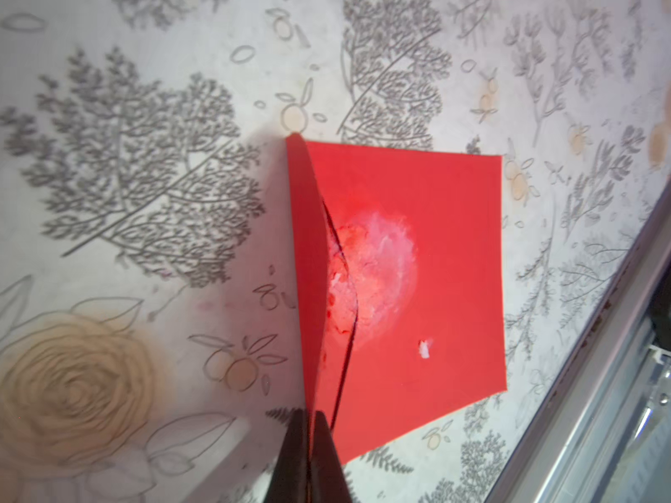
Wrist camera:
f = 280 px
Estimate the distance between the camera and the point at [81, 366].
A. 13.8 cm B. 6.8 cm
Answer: B. 6.8 cm
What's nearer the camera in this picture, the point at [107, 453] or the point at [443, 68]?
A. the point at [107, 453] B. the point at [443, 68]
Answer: A. the point at [107, 453]
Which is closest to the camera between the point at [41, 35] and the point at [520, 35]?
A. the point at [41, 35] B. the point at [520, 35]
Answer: A. the point at [41, 35]
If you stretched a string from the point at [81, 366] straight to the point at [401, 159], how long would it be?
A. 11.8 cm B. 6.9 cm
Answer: A. 11.8 cm
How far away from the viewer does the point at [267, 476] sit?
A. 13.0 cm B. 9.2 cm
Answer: B. 9.2 cm
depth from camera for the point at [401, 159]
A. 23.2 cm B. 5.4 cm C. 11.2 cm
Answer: C. 11.2 cm
